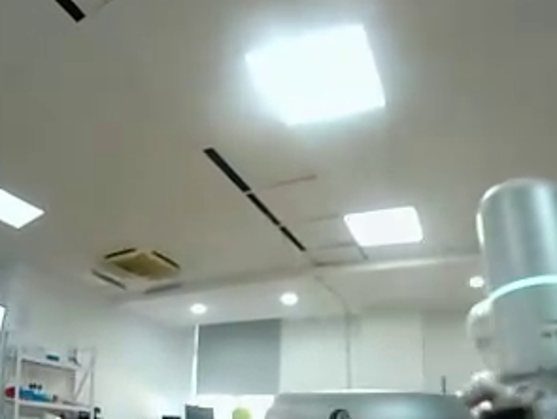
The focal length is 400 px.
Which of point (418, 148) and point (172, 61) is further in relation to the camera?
point (418, 148)

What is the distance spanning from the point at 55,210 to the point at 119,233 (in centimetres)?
70.5

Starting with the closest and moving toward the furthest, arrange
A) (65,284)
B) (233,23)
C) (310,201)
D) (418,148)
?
(233,23) < (418,148) < (310,201) < (65,284)

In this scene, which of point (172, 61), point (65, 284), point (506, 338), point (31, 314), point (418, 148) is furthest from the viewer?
point (65, 284)

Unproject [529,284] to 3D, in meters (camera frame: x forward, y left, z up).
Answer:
(0.273, -0.201, -0.052)

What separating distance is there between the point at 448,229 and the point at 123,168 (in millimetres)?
2791

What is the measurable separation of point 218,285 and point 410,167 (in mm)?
2876

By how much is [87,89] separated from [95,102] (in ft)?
0.397

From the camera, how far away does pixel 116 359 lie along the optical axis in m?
5.058

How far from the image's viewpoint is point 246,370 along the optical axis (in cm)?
543.7

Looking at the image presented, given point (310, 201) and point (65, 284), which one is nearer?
point (310, 201)

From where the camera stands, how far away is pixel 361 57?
1853 mm

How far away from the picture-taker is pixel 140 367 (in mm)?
5397

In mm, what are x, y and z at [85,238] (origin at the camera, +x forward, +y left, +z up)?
(3778, 1981, -170)

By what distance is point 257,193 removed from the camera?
3.103 metres

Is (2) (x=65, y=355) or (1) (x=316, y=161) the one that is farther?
(2) (x=65, y=355)

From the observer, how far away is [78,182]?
9.599 ft

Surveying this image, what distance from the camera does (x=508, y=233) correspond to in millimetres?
310

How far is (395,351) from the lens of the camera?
4.802 metres

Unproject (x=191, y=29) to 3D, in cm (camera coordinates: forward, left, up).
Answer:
(183.4, 46.7, 91.4)

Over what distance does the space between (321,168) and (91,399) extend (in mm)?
3836

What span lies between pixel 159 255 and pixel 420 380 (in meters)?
3.514

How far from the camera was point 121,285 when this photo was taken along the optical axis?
4940 mm
